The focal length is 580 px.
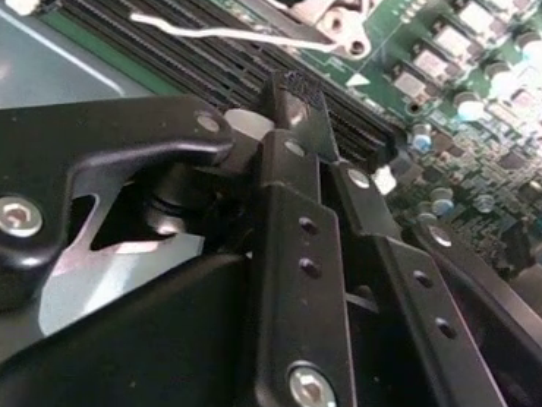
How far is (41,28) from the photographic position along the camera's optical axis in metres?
0.211

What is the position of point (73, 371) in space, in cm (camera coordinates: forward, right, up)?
(6.2, -2.1, -1.8)

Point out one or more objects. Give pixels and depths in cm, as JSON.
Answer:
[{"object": "thin pale rod", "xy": [227, 31], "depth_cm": 20.1}, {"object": "green circuit board", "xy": [533, 49], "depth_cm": 18.7}]

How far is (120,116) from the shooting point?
103 mm

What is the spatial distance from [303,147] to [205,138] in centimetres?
2.7

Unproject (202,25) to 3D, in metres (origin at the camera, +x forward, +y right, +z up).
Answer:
(0.203, -0.025, 0.064)

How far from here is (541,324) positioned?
0.111 m

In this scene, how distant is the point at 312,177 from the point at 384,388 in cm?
4.9

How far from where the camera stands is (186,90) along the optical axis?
8.72 inches

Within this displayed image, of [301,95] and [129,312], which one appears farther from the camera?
[301,95]

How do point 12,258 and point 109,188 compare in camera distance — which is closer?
point 12,258

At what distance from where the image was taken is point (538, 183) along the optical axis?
0.228 metres

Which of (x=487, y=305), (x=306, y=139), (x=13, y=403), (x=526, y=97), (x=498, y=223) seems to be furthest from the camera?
(x=498, y=223)

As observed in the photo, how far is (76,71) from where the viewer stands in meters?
0.211

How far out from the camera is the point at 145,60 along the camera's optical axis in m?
0.215

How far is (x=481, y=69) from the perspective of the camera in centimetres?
20.2

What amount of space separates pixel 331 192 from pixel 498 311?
3.9cm

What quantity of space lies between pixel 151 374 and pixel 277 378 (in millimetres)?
14
